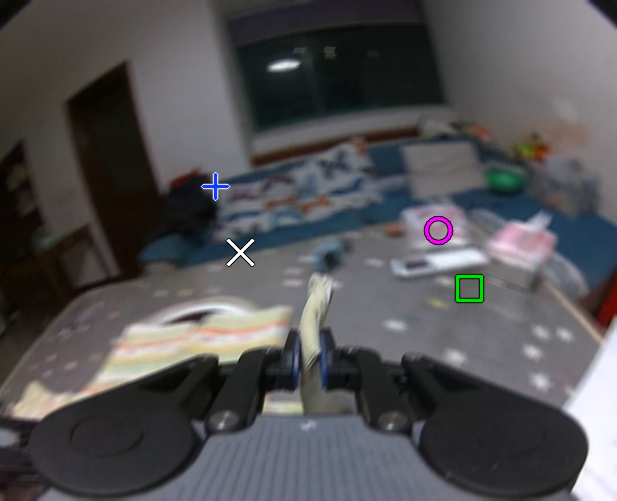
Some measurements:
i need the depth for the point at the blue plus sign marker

2.055 metres

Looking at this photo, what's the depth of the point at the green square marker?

0.383 metres

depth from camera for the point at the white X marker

1.634 metres

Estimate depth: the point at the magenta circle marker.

0.509 metres

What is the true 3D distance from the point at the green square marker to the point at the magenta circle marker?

0.163 metres

